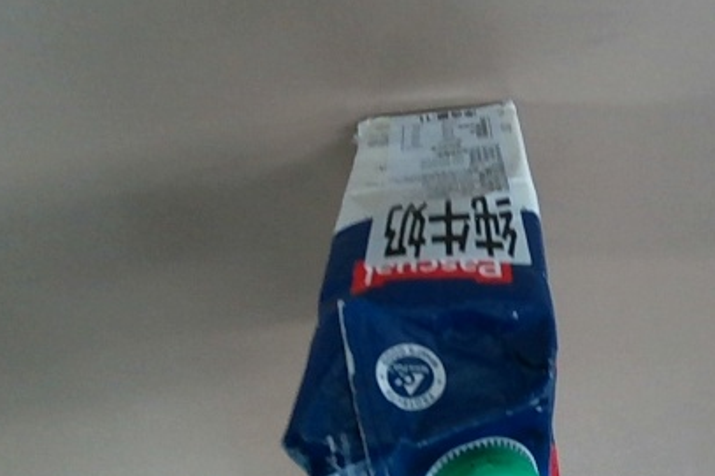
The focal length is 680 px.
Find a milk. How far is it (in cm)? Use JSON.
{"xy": [443, 352], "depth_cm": 17.6}
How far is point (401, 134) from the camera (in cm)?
30.3
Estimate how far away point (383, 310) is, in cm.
18.2
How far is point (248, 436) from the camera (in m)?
0.428
